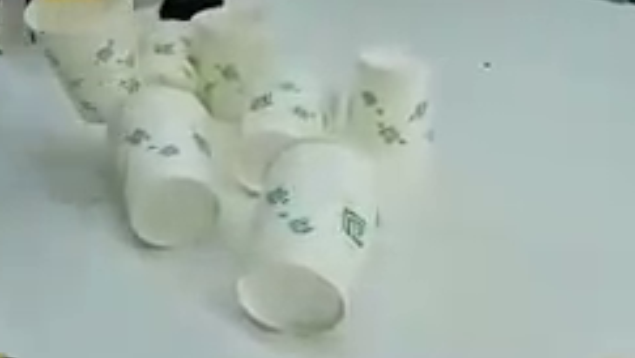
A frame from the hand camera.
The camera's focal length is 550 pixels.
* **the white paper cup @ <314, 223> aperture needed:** 0.057 m
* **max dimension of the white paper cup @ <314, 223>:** 0.100 m
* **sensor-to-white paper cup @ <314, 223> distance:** 0.250 m
